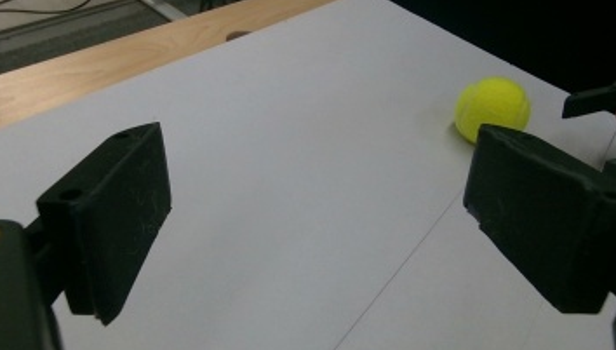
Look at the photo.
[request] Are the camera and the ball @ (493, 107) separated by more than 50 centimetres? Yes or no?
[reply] No
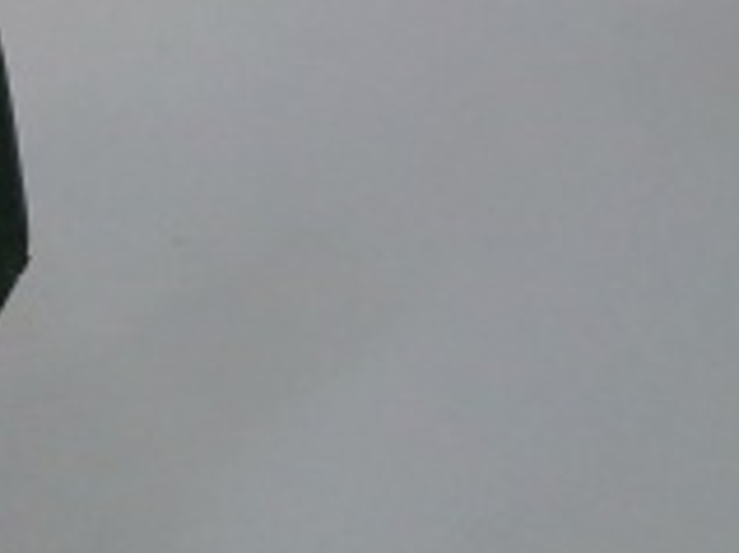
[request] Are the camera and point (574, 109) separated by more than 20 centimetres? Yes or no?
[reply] Yes
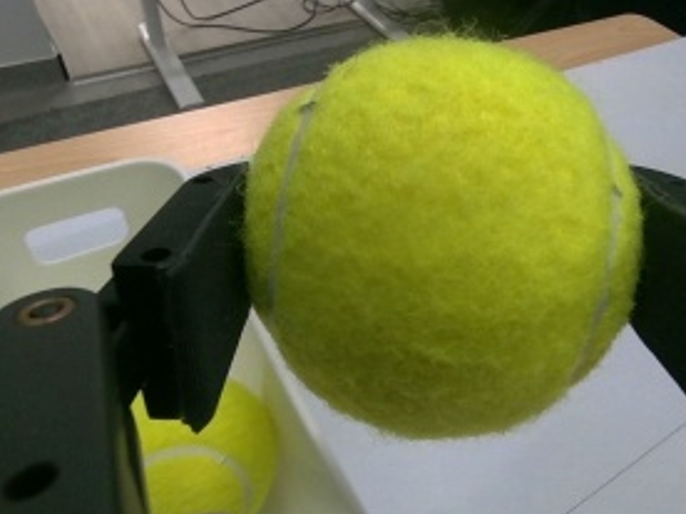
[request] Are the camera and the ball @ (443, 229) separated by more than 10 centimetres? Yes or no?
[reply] No
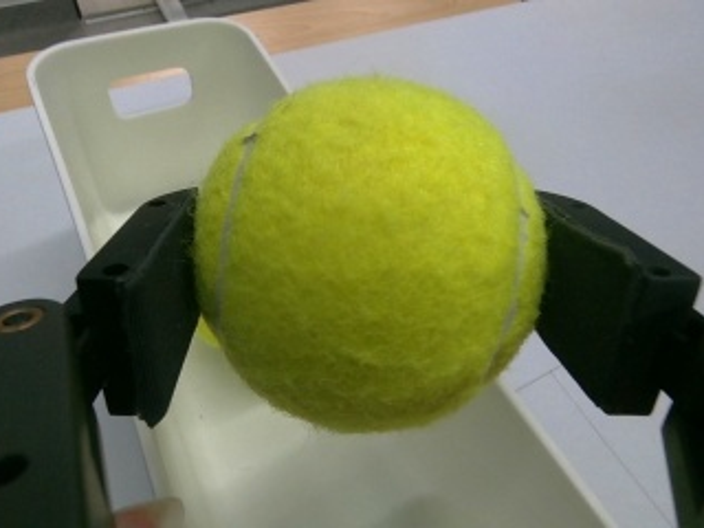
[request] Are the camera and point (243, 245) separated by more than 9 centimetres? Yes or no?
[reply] No
